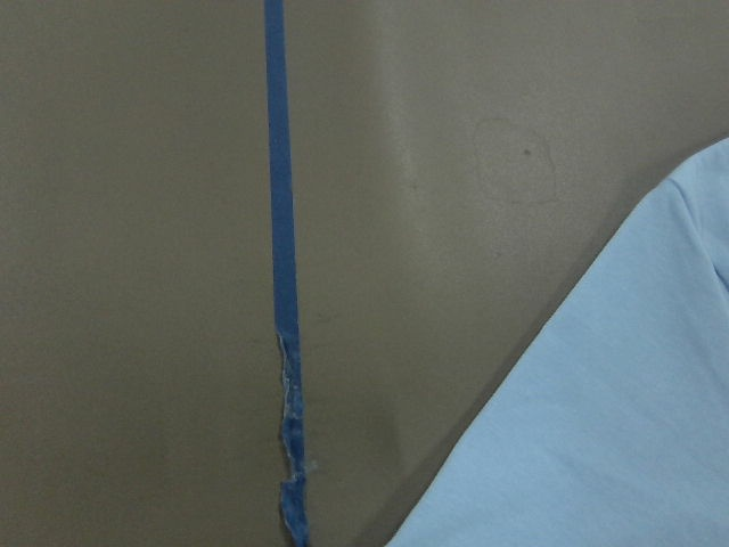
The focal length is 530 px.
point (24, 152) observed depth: 25 centimetres
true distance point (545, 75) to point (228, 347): 21 centimetres
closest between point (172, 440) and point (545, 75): point (172, 440)
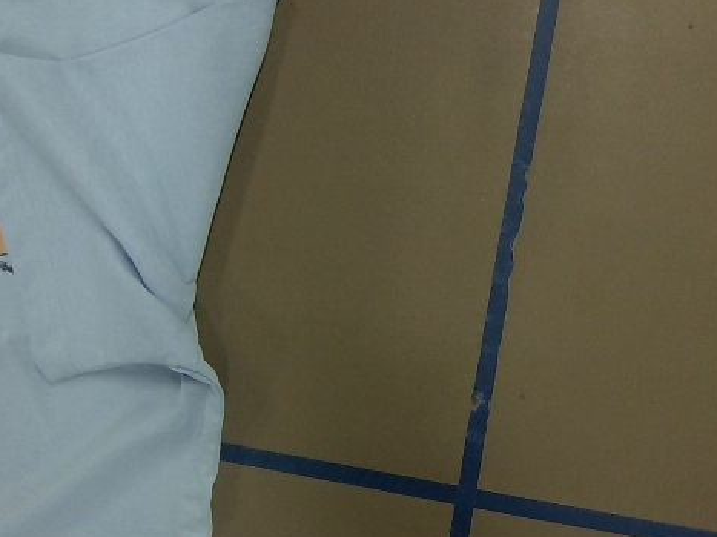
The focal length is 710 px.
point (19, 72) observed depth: 41 centimetres
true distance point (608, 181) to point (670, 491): 16 centimetres
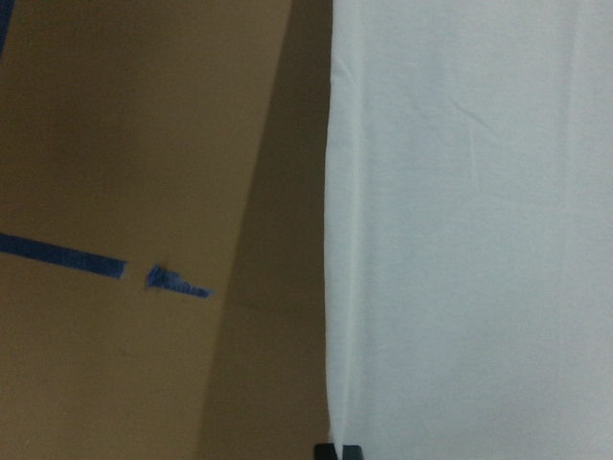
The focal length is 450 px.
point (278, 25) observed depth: 24 centimetres
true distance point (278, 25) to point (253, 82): 3 centimetres
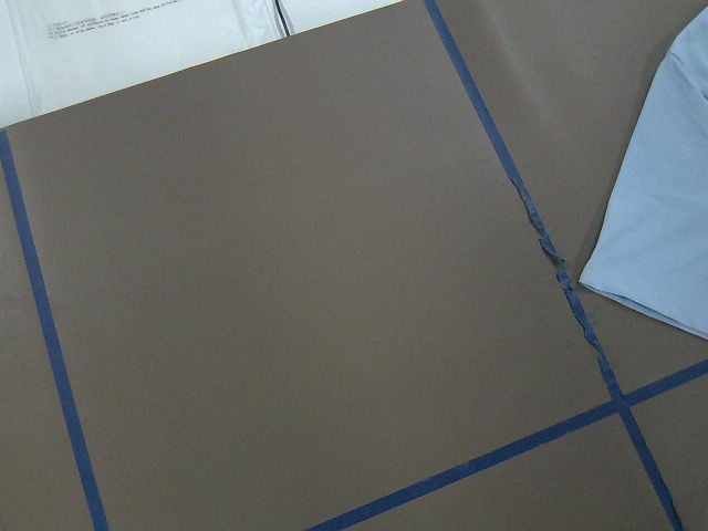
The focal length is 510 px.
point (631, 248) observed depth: 44 centimetres
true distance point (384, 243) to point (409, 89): 15 centimetres
